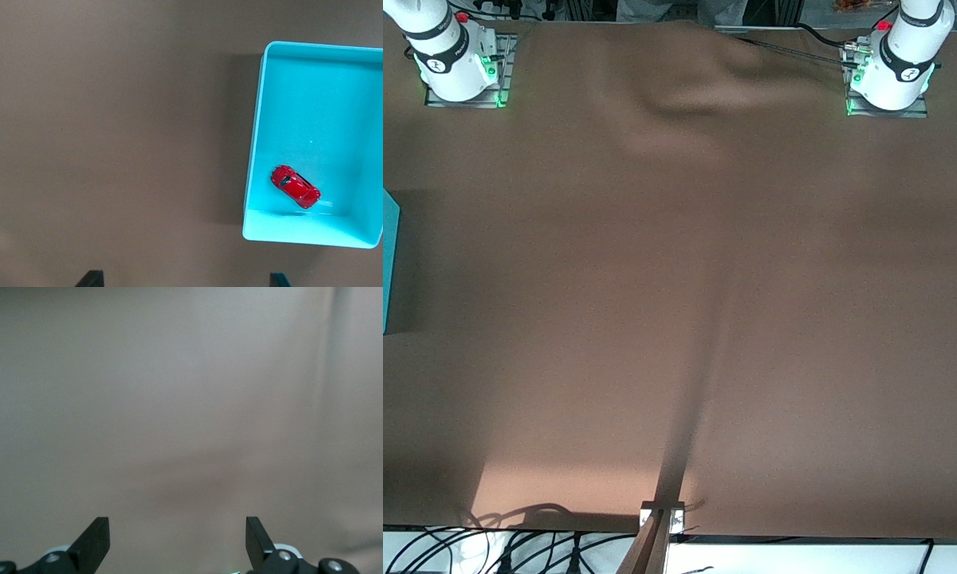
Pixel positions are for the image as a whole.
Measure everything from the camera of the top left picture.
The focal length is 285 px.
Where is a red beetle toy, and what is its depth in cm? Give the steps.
Position in the image: (294, 187)
Edge pixels: (274, 169), (315, 203)
Size in pixels = √((315 − 274)² + (203 − 169)²) = 53 px
Physical size ≈ 9.8 cm
Depth = focal length × physical size / size in pixels = 285 × 9.8 / 53 = 52.7 cm
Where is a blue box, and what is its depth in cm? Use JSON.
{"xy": [304, 226], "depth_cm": 53.1}
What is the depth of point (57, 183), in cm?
57.1
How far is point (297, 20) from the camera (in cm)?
46.2
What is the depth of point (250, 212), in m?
0.570
